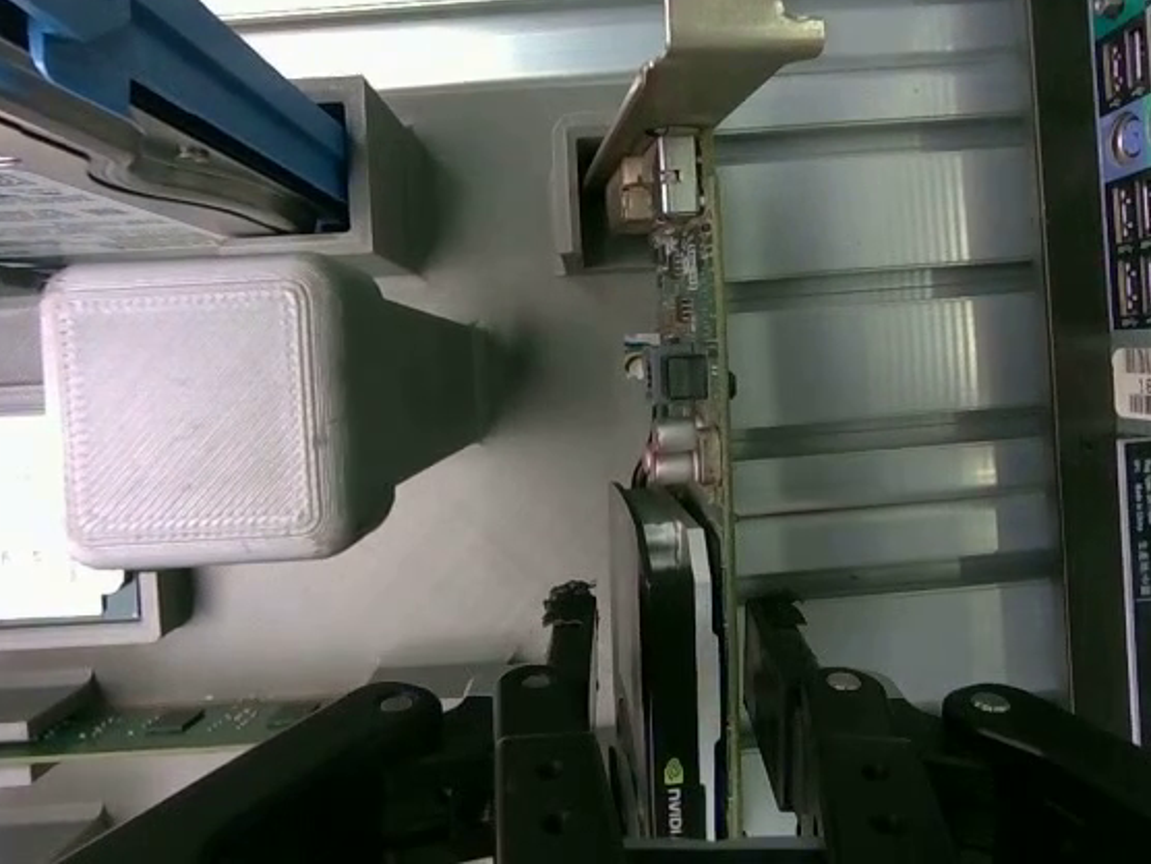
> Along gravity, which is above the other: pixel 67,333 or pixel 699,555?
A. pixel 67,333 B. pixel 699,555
A
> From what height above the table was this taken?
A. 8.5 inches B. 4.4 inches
A
